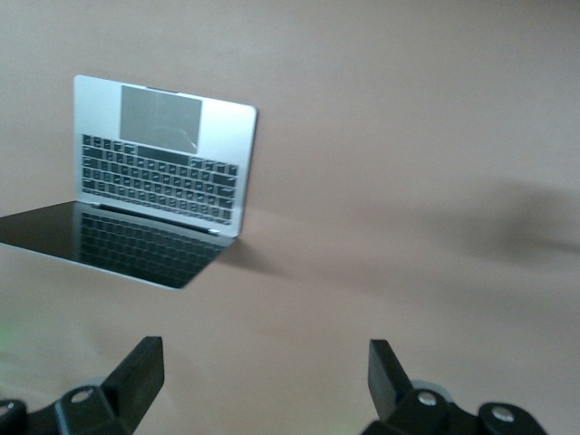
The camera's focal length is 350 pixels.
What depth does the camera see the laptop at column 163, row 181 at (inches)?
22.8in.
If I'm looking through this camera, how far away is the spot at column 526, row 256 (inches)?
20.7in.
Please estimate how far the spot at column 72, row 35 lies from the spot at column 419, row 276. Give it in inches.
26.4in.
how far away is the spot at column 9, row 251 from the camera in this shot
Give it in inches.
26.7in.
